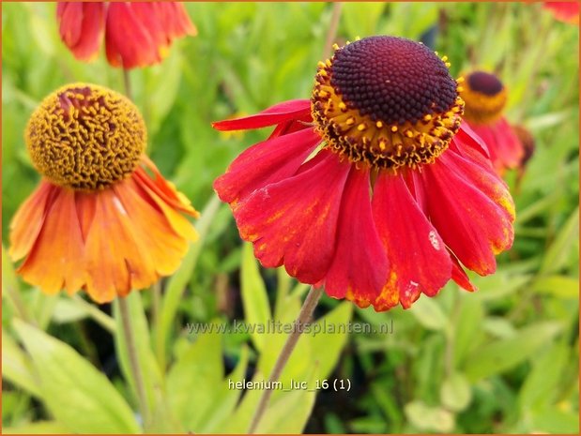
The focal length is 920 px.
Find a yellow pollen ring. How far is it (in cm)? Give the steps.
Pixel: (378, 132)
Edges: (311, 110), (446, 147)
Size in pixels = √((446 − 311)² + (147 − 110)²) = 140 px
Physical size ≈ 1.8 cm
Depth = focal length × physical size ÷ size in pixels = 920 × 1.8 ÷ 140 = 11.8 cm
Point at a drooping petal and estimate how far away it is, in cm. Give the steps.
Pixel: (408, 241)
Edges: (383, 172), (429, 295)
Size in pixels = √((429 − 383)² + (295 − 172)²) = 131 px
Physical size ≈ 1.7 cm
Depth = focal length × physical size ÷ size in pixels = 920 × 1.7 ÷ 131 = 11.9 cm
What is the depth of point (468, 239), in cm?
11.8
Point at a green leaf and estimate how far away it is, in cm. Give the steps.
Pixel: (181, 280)
Edges: (159, 363), (215, 196)
Size in pixels = √((215 − 159)² + (363 − 196)²) = 176 px
Physical size ≈ 3.3 cm
Depth = focal length × physical size ÷ size in pixels = 920 × 3.3 ÷ 176 = 17.2 cm
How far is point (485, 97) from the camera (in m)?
0.215
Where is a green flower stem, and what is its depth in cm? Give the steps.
Pixel: (285, 353)
Edges: (248, 432), (319, 288)
Size in pixels = √((319 − 248)² + (432 − 288)²) = 161 px
Physical size ≈ 2.1 cm
Depth = focal length × physical size ÷ size in pixels = 920 × 2.1 ÷ 161 = 12.0 cm
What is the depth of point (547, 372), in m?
0.213
